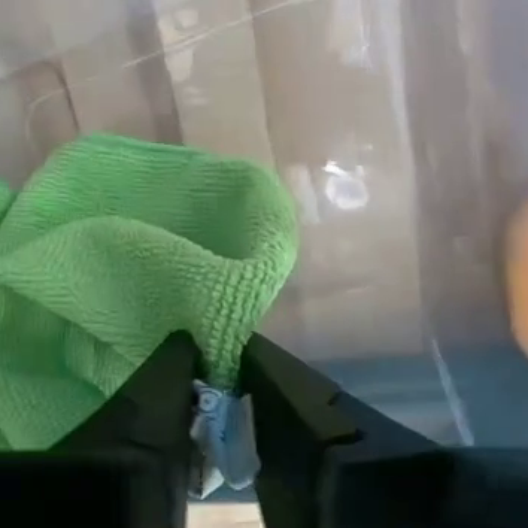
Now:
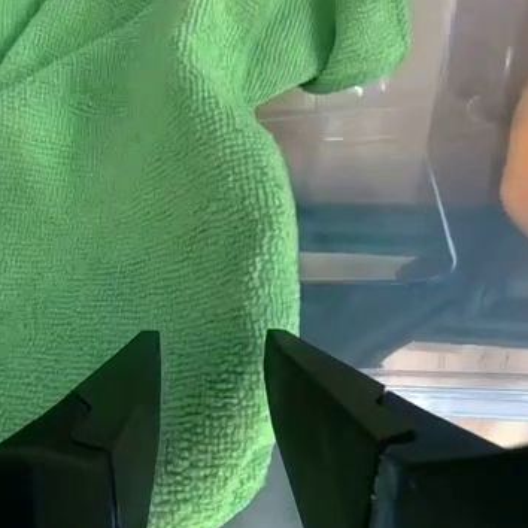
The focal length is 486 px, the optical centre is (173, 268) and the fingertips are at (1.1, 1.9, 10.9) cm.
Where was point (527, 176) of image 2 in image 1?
out of view
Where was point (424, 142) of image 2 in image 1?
[417, 300]
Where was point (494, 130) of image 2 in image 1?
[489, 271]
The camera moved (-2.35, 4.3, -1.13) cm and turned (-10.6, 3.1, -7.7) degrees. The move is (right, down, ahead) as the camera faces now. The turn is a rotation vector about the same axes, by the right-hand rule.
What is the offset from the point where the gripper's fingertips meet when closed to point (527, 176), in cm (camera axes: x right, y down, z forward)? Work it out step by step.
In image 1: out of view, so can't triangulate
Estimated depth ~ 21.7 cm
Right of the camera ~ 16.0 cm
Down from the camera ~ -4.1 cm
Offset = (right, down, depth) - fingertips = (16.0, -4.1, 21.7) - (1.1, 1.9, 10.9) = (14.9, -6.0, 10.8) cm
Between the fingers? no
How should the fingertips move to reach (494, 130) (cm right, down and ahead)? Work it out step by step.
In image 1: (489, 271)
Lens distortion: small
Without the rotation = (489, 271) rotated by (10.6, -3.1, 7.7) degrees = (458, 222)
Shift in y = 222 - 130 = 92 px
Pixels from centre = 222 - 268 = -46 px
Depth = (focal length * move down - pixels from centre * move ahead) / shift = (486 * 4.3 - (-46) * (-1.13)) / 92 = (2089.8 - 51.98) / 92 = 2037.82 / 92 = 22.2 cm
Right of the camera ~ 14.9 cm
Down from the camera ~ -6.4 cm
Offset = (right, down, depth) - fingertips = (14.9, -6.4, 22.2) - (1.1, 1.9, 10.9) = (13.8, -8.3, 11.3) cm
Between the fingers? no
